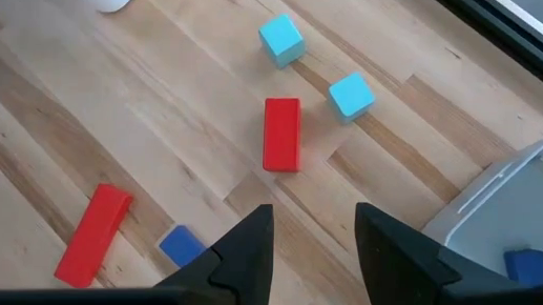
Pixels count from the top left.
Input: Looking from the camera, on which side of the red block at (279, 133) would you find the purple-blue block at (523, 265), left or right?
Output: Right
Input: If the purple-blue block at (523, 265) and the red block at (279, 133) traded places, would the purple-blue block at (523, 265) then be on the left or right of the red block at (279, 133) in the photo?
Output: Left
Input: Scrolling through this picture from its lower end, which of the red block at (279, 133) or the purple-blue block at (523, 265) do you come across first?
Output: The purple-blue block
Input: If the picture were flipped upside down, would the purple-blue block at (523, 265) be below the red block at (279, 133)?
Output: No
